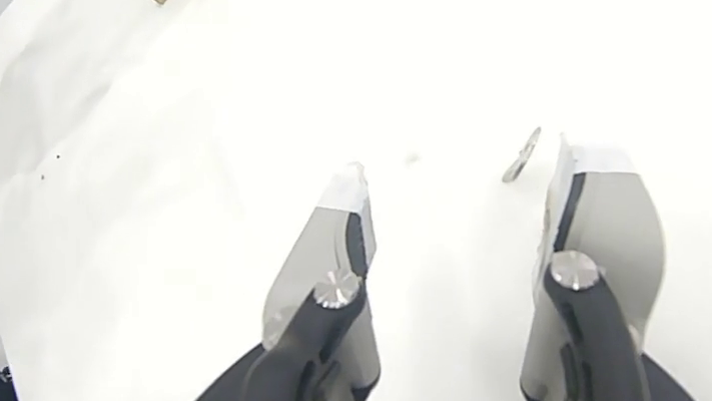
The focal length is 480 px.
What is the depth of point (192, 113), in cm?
25.5
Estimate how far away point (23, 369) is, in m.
0.247
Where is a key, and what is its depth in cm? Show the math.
Pixel: (522, 155)
Edges: (506, 183), (541, 129)
Apparent size = sqrt((541 - 506)^2 + (183 - 129)^2) = 64 px
Actual size ≈ 2.4 cm
Distance from the camera = focal length * actual size / apparent size = 480 * 2.4 / 64 = 18.0 cm
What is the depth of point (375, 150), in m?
0.203
